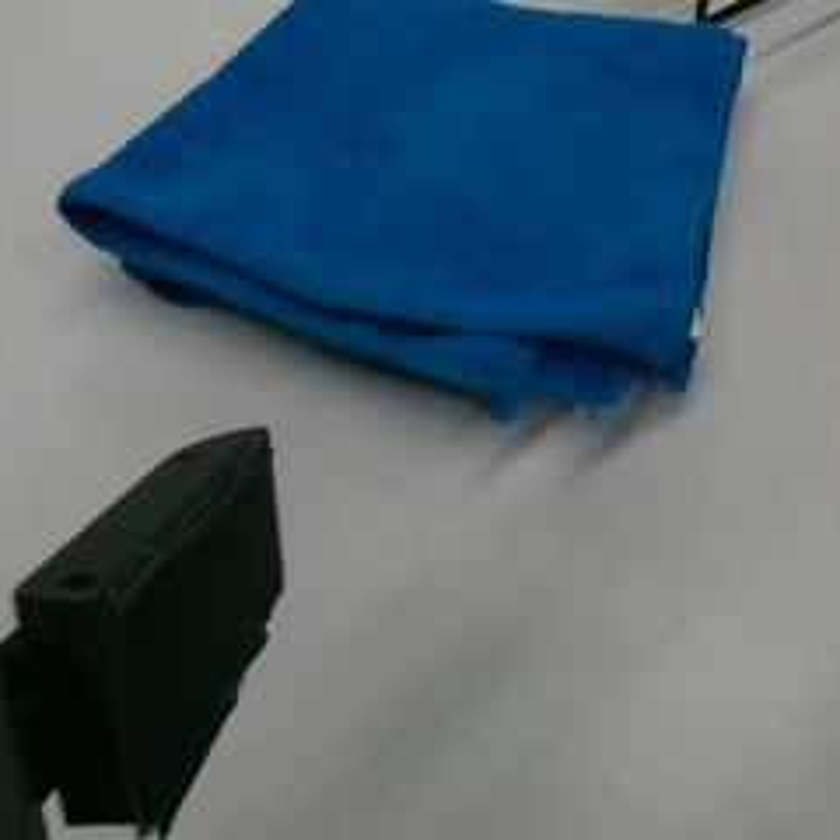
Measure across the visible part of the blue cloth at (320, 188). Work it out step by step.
True span ≈ 16.1 cm
Opposite edges: (107, 164), (708, 234)
Span in the image = √((708 − 107)² + (234 − 164)²) = 605 px
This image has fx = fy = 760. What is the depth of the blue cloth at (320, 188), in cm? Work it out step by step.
Distance = focal length × true span / span in the image = 760 × 16.1 / 605 = 20.2 cm
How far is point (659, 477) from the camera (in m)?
0.184
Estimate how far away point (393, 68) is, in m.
0.243
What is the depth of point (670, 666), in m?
0.159
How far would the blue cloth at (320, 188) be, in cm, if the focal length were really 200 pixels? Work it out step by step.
Distance = focal length × true span / span in the image = 200 × 16.1 / 605 = 5.3 cm
